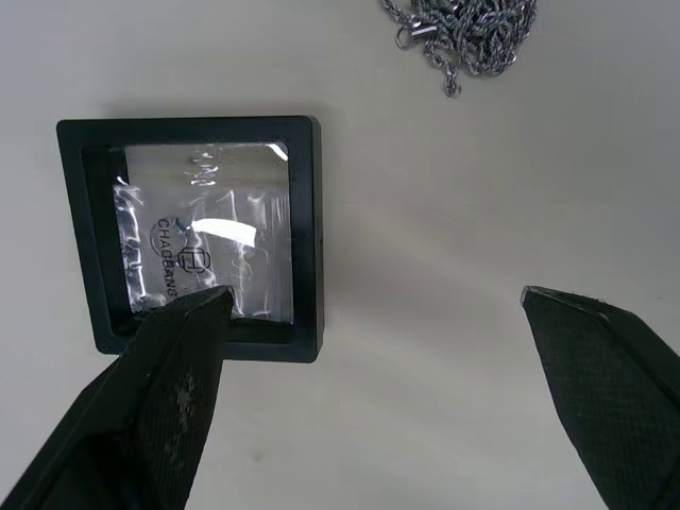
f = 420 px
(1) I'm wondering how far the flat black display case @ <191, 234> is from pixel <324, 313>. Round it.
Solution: 5 cm
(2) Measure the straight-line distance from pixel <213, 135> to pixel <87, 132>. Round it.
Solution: 4 cm
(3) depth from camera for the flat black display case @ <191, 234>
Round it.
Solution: 13 cm
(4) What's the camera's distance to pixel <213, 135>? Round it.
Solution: 11 cm
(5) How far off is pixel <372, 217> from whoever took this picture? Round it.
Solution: 13 cm
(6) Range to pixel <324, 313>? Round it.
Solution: 14 cm
